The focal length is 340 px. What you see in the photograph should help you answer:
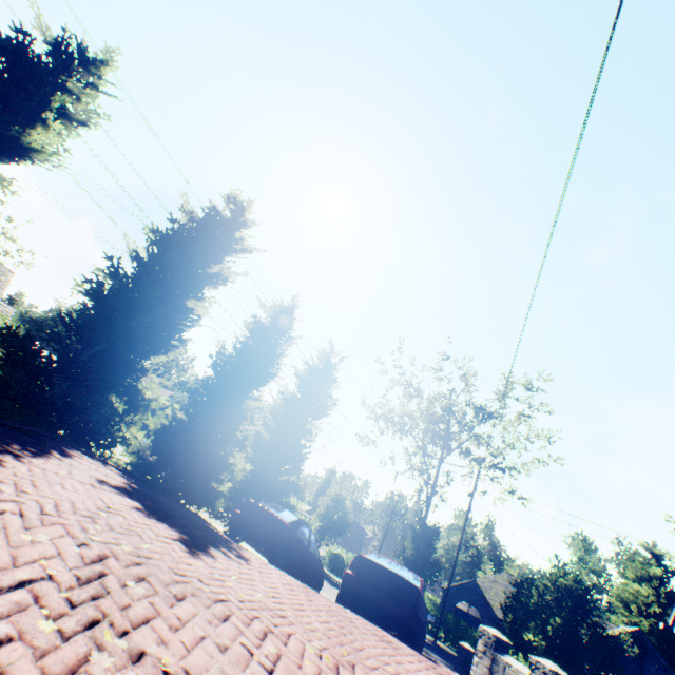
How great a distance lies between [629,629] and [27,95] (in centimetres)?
4924

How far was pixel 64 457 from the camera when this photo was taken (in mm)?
6016

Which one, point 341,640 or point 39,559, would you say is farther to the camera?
point 341,640

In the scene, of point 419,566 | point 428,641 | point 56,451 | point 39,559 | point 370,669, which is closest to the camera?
point 39,559

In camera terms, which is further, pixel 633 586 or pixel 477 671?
pixel 633 586

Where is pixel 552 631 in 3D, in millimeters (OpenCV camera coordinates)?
(9032, 12361, 14203)

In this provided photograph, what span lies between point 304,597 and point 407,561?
23.6 metres

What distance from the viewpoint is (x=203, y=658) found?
2.33 meters

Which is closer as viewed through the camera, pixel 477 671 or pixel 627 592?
pixel 477 671

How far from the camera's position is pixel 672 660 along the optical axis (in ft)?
157

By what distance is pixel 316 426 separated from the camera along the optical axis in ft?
68.9

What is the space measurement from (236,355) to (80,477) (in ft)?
33.8

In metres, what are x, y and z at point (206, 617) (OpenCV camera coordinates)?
(-1.12, 2.39, 2.88)

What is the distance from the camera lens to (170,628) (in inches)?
97.0

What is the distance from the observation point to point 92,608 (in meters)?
2.20

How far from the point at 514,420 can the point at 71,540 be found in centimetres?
3415

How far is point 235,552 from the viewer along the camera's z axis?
20.1 ft

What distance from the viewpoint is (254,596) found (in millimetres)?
4117

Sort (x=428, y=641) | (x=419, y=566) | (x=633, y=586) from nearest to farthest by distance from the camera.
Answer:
1. (x=428, y=641)
2. (x=419, y=566)
3. (x=633, y=586)

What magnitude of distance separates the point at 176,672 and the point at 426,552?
28.2m

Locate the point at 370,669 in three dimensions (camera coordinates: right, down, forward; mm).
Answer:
(374, 3734, 3799)

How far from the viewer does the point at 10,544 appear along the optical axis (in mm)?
2354

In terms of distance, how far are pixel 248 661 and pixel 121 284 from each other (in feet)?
37.2
